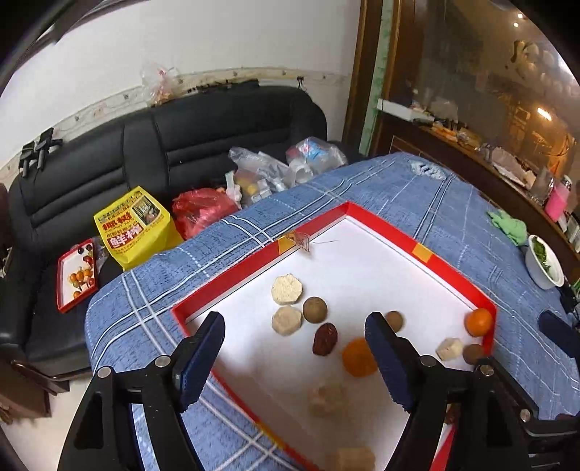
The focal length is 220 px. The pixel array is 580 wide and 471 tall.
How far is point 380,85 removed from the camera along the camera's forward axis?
94.4cm

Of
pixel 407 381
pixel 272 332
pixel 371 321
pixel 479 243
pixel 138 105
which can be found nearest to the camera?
pixel 407 381

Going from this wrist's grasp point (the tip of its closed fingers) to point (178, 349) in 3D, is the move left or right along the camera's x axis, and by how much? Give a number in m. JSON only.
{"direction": "left", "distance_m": 0.046}

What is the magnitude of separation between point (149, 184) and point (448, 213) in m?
1.03

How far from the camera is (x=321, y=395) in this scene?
13.6cm

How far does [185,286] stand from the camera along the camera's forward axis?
204 mm

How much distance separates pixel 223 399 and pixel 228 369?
1.07 inches

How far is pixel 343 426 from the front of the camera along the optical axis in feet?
0.44

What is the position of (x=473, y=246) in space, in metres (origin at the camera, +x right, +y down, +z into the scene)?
(0.331, -0.019, 0.307)

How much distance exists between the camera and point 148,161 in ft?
2.41

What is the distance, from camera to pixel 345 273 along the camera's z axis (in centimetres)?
24.2

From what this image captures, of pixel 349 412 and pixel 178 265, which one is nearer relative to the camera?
pixel 349 412

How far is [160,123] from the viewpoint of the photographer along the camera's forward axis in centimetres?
70.4

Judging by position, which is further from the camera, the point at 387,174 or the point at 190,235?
the point at 190,235

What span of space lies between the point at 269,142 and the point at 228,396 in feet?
3.59

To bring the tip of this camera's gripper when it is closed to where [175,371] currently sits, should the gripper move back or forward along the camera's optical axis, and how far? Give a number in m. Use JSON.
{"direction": "back", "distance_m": 0.066}

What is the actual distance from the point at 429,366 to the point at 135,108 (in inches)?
50.39

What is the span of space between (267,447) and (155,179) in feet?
3.21

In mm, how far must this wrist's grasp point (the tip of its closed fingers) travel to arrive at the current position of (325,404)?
74

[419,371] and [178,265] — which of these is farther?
[178,265]

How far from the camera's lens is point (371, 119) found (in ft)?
3.68

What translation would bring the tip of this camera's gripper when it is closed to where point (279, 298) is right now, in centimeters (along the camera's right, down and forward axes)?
(-1.0, 0.2, 6.8)

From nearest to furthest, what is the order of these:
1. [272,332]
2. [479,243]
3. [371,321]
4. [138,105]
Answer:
[371,321], [272,332], [479,243], [138,105]

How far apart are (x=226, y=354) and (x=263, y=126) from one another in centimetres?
106.7

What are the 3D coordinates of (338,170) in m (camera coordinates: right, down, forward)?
(0.093, -0.174, 0.420)

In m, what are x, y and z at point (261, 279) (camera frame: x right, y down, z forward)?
(-0.031, 0.023, 0.226)

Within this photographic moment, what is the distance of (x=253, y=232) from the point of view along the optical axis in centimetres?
26.3
